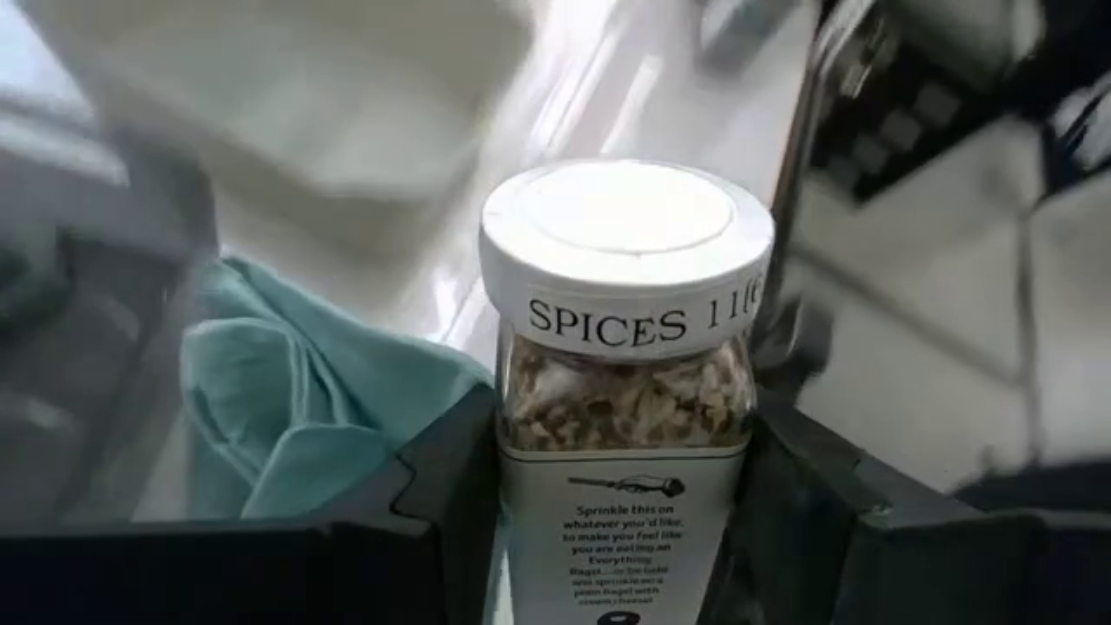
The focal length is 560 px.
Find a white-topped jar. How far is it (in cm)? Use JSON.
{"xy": [627, 242], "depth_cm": 8.0}
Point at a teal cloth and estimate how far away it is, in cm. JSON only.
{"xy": [271, 337], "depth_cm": 17.1}
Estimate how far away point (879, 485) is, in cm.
6.7
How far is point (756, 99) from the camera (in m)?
0.465
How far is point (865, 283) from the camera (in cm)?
157.5
